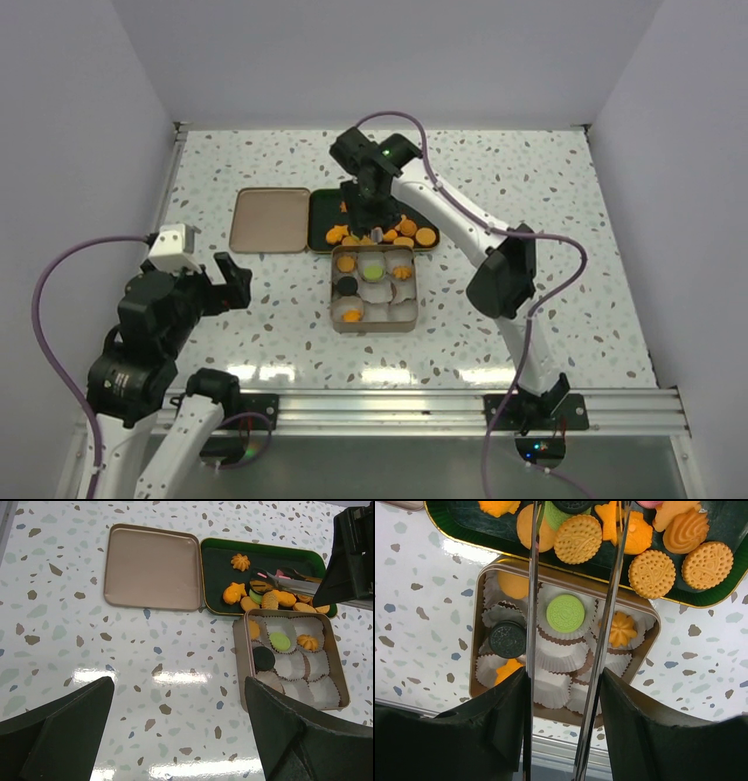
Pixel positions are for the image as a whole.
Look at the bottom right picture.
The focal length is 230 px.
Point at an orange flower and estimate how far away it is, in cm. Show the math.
Location: (623, 630)
Edges: (621, 646), (626, 615)
Span in pixels = √((626 - 621)² + (646 - 615)²) = 31 px
Actual span ≈ 3.8 cm
Distance = focal length × actual span / span in pixels = 230 × 3.8 / 31 = 28.2 cm
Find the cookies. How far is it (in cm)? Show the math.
Location: (577, 539)
Edges: (577, 515), (577, 563)
Span in pixels = 563 - 515 = 48 px
Actual span ≈ 4.6 cm
Distance = focal length × actual span / span in pixels = 230 × 4.6 / 48 = 22.0 cm
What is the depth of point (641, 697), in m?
0.094
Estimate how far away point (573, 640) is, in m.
0.274
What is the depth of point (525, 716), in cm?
12.6
